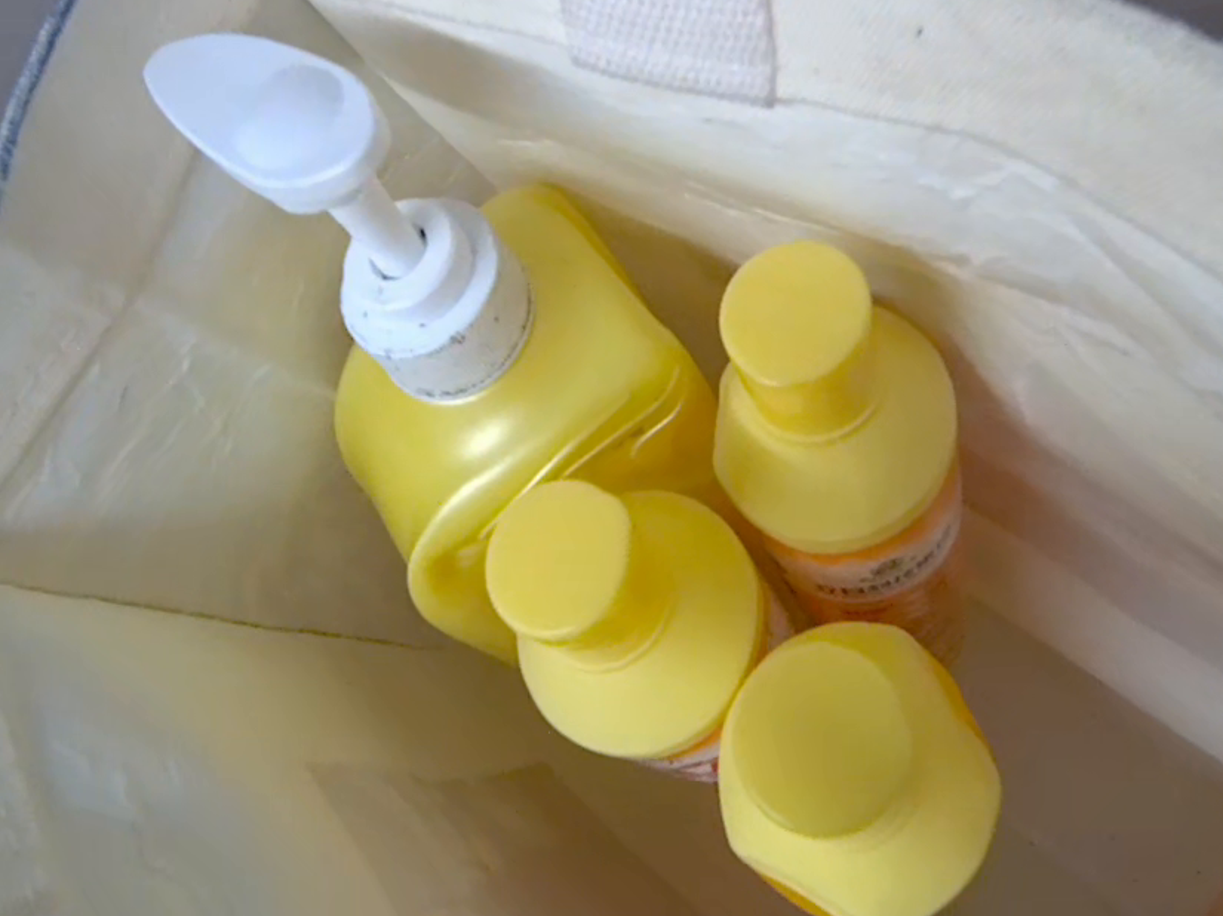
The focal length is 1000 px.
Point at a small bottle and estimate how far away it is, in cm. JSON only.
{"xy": [833, 457], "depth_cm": 19.9}
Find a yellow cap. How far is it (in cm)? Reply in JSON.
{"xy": [626, 586], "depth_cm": 17.2}
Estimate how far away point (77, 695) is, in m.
0.194
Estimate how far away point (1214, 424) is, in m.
0.161
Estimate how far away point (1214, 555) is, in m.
0.203
